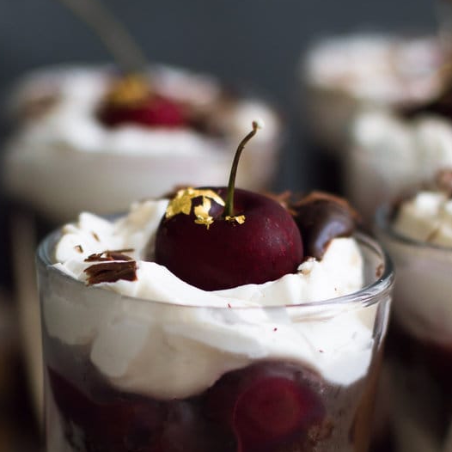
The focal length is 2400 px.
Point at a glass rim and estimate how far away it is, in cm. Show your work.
Location: (253, 305)
Opposite edges: (39, 265), (389, 290)
Apparent size = sqrt((389 - 39)**2 + (290 - 265)**2) = 351 px
True size ~ 6.9 cm
Depth = focal length * true size / apparent size = 2400 * 6.9 / 351 = 47.2 cm
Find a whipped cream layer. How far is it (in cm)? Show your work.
Location: (202, 322)
Opposite edges: (41, 297), (372, 331)
Apparent size = sqrt((372 - 41)**2 + (331 - 297)**2) = 333 px
True size ~ 6.4 cm
Depth = focal length * true size / apparent size = 2400 * 6.4 / 333 = 46.1 cm
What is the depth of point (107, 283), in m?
0.465
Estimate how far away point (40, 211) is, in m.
0.610
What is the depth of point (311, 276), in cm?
47.0
